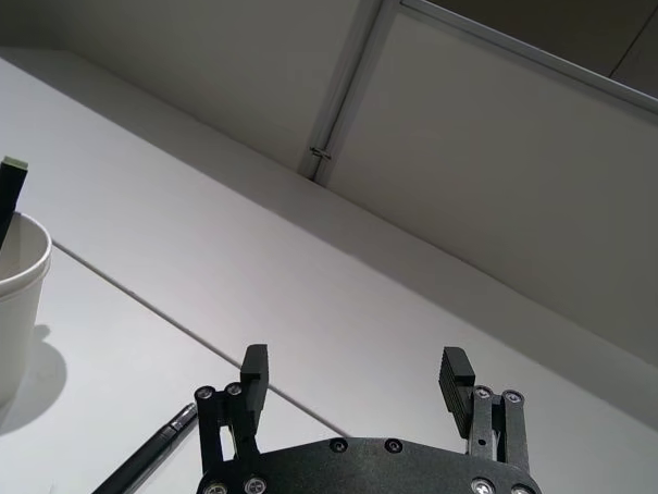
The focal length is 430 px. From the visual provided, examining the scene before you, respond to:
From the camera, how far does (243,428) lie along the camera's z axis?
142mm

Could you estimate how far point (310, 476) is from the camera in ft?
0.35

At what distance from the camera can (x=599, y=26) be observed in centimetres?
192.3

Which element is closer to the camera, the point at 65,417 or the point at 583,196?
the point at 65,417

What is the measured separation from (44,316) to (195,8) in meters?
0.71

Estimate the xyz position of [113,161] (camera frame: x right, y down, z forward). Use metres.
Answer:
(-0.330, -0.131, 0.651)

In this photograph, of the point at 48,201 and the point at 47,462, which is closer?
the point at 47,462

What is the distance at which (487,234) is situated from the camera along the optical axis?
0.81 m

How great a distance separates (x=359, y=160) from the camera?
847 millimetres

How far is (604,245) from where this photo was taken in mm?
744

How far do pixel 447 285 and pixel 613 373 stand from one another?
0.987 feet

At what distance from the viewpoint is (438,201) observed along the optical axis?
2.691 ft

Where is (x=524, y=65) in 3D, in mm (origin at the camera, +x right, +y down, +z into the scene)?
(320, -296, 690)

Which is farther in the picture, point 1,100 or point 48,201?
point 1,100

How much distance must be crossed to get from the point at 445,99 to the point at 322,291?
0.42 meters

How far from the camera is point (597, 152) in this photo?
69.8 cm

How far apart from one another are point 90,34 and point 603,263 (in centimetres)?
116.2
